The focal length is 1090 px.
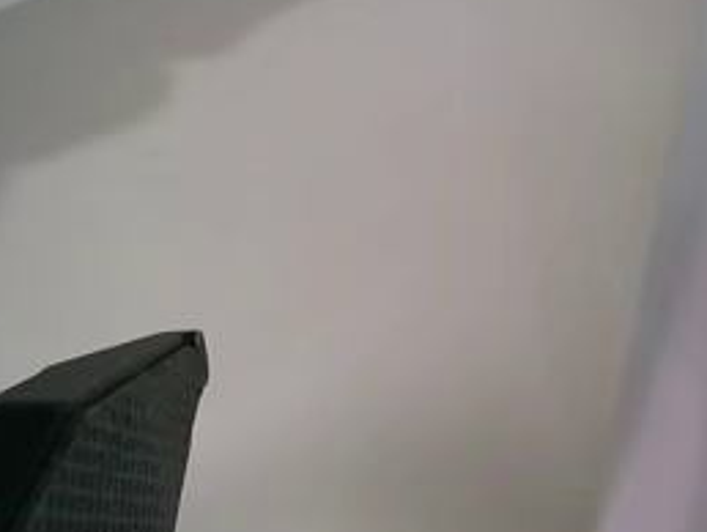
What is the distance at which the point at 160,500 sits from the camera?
0.300 feet

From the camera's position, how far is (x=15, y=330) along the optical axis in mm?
310

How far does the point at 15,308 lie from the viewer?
1.038ft

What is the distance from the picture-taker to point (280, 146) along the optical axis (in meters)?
0.35

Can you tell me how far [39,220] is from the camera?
340 mm

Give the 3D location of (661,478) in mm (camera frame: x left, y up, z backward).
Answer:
(-57, -40, -196)

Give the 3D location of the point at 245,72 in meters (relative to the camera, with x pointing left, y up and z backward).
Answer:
(0.036, 0.065, -0.374)

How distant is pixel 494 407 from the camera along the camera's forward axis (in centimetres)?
26.4

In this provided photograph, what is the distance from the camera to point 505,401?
265 millimetres

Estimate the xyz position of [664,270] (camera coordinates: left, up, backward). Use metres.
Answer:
(-0.052, -0.001, -0.176)

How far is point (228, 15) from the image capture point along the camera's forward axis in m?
0.40

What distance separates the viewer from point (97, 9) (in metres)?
0.41
